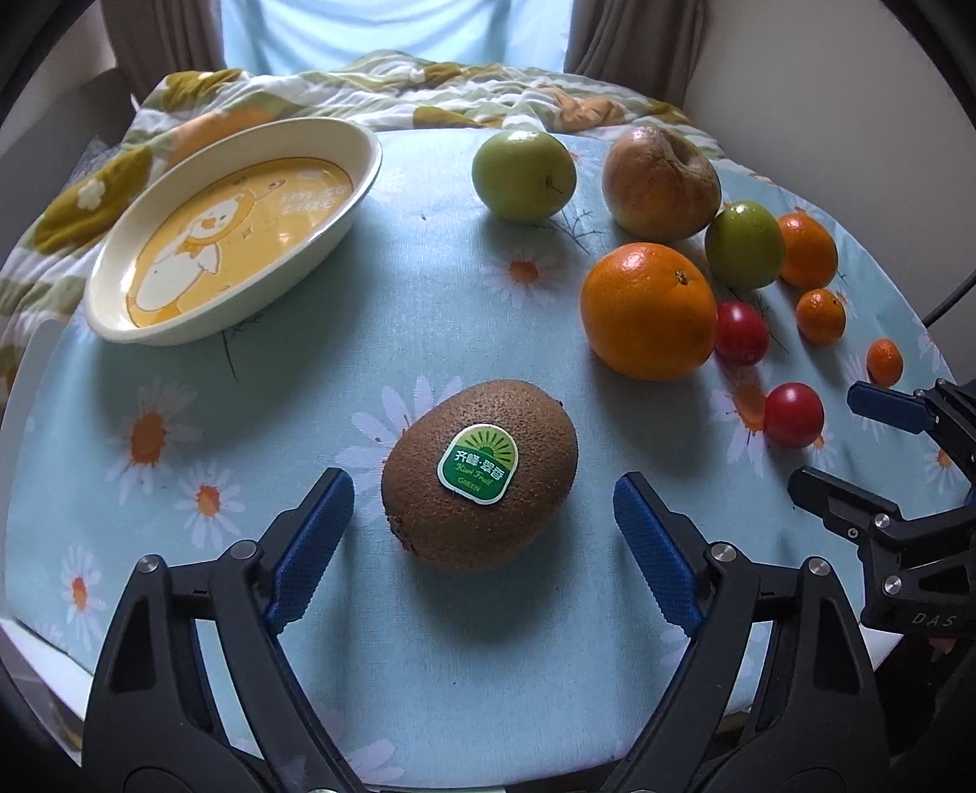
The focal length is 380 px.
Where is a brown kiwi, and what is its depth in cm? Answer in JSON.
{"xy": [482, 473], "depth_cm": 9.2}
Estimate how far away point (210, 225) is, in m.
0.182
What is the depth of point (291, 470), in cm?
12.2
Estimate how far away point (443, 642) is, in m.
0.097
